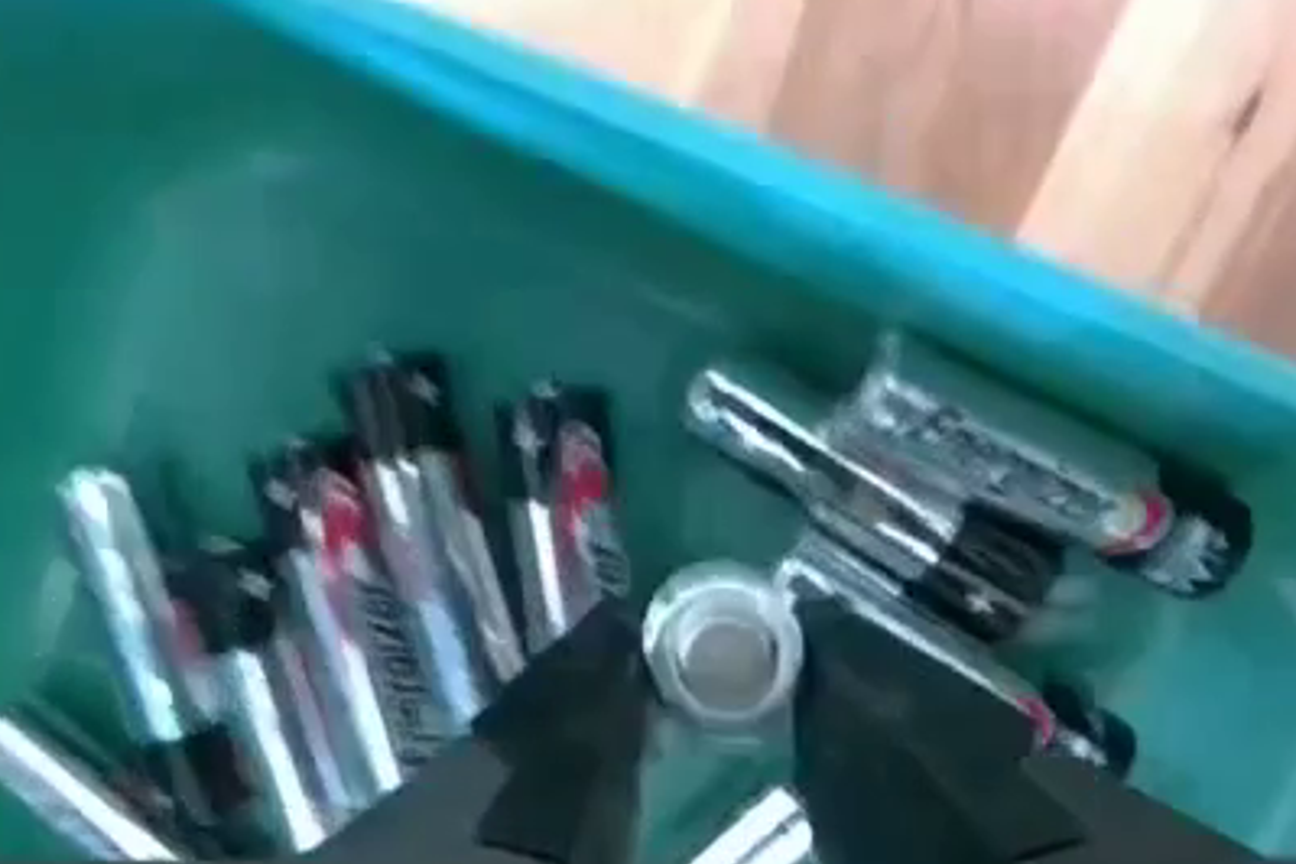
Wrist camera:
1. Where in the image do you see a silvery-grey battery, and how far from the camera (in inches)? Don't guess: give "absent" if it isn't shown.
(722, 648), 3.7 in
